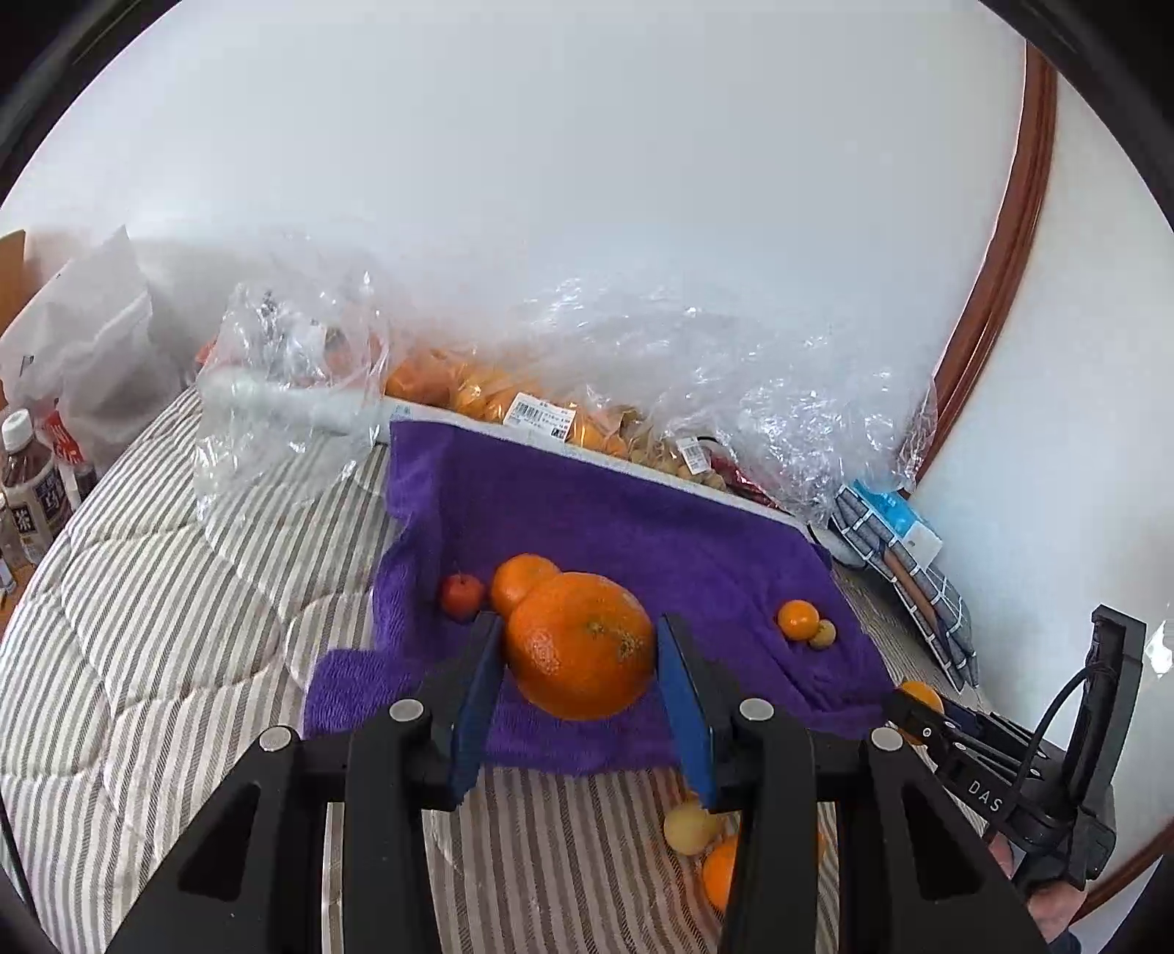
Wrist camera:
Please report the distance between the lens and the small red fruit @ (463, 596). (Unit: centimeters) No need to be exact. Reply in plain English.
The small red fruit @ (463, 596) lies at roughly 21cm from the camera.

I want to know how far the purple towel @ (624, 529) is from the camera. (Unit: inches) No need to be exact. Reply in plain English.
In camera coordinates, the purple towel @ (624, 529) has a depth of 13in.

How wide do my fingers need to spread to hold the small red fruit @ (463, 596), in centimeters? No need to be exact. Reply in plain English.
Width-wise, the small red fruit @ (463, 596) comes in at 2cm.

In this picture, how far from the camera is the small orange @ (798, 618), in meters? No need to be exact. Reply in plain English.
Seen from the camera, the small orange @ (798, 618) lies at a depth of 0.30m.

